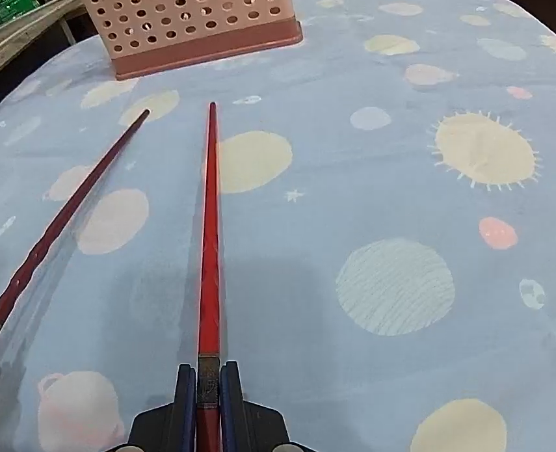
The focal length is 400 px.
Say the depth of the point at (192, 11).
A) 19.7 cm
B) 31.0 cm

B

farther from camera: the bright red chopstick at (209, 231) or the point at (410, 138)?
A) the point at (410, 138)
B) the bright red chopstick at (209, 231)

A

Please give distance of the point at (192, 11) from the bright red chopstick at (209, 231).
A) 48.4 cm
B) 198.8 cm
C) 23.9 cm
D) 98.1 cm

C

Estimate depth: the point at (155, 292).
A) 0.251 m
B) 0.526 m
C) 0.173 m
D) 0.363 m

C

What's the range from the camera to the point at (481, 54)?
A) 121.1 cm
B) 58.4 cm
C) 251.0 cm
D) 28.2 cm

D

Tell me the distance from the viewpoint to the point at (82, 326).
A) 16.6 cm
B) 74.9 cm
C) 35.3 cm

A

